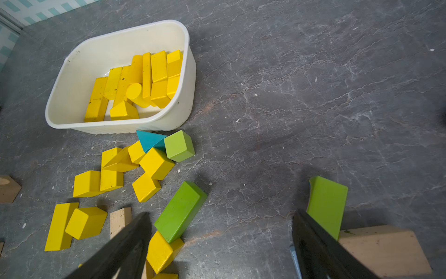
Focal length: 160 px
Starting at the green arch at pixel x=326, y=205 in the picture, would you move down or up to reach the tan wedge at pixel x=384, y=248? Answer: down
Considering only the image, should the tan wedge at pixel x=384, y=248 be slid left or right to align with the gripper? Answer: left
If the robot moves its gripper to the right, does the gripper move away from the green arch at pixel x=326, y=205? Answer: no
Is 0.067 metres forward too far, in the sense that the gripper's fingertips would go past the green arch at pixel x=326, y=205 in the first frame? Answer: yes
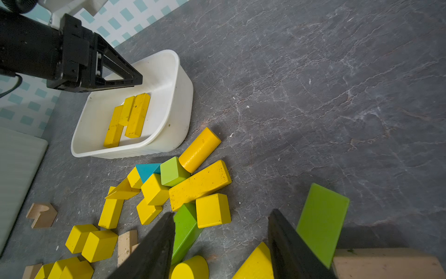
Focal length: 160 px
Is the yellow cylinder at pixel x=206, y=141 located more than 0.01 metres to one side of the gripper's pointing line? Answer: yes
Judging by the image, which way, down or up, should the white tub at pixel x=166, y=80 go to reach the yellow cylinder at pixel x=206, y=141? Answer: down
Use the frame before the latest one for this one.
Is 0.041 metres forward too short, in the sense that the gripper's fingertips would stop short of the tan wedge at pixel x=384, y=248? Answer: no
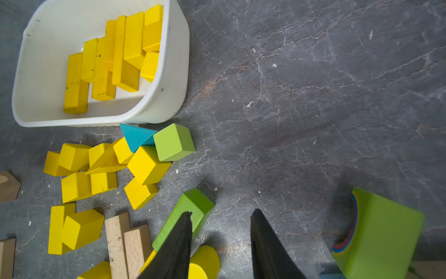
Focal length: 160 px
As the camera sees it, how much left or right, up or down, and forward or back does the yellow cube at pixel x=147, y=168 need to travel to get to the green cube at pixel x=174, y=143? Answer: right: 0.031 metres, up: 0.026 metres, back: 0.007 metres
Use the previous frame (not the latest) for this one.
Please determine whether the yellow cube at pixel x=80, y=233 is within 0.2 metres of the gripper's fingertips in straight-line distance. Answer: no
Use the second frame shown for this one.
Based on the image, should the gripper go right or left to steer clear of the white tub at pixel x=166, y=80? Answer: right
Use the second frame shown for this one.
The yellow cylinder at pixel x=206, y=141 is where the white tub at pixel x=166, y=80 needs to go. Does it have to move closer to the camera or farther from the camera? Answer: closer
